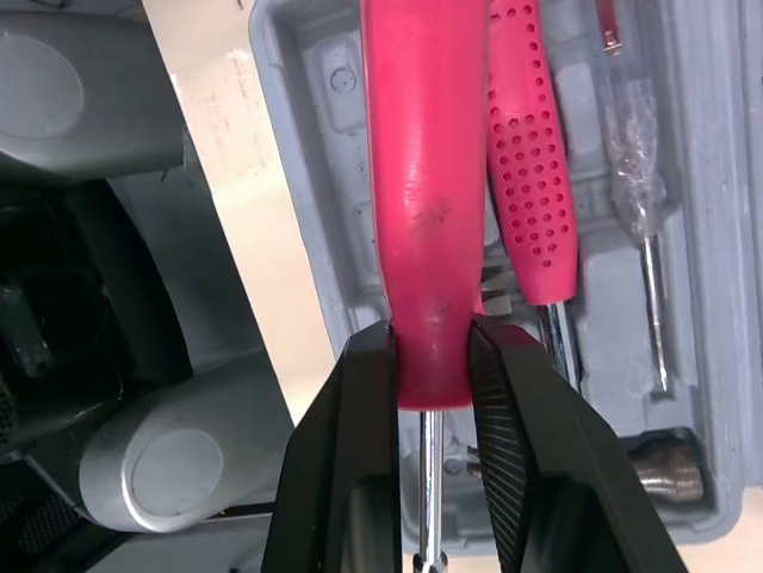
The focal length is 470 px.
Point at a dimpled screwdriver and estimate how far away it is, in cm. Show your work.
Location: (526, 146)
Endpoints: (496, 202), (570, 190)
Size in pixels = √((570 − 496)² + (202 − 190)²) = 75 px
Physical size ≈ 2.1 cm
Distance from the camera = focal length × physical size / size in pixels = 470 × 2.1 / 75 = 13.2 cm
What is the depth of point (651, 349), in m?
0.144
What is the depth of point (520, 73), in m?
0.126
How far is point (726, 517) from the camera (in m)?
0.149
